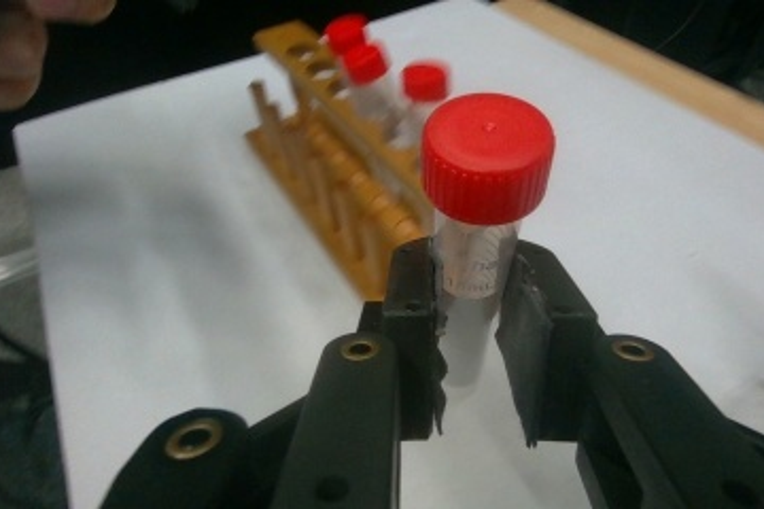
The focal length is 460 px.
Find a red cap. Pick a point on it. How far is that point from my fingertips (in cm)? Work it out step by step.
Where the fingertips would meet: pixel (460, 281), depth ≈ 11.2 cm
Red cap: pixel (489, 141), depth ≈ 6.0 cm
Forward = object depth − fingertip depth = 6.0 − 11.2 = -5.2 cm
Right of the fingertips ≈ 0.0 cm
Down from the fingertips ≈ -2.1 cm
Straight-line distance = √(forward² + right² + down²) = √((-5.2)² + 0.0² + (-2.1)²) = 5.6 cm
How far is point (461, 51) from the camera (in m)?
0.48
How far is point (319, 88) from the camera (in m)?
0.28
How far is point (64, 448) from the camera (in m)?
0.22
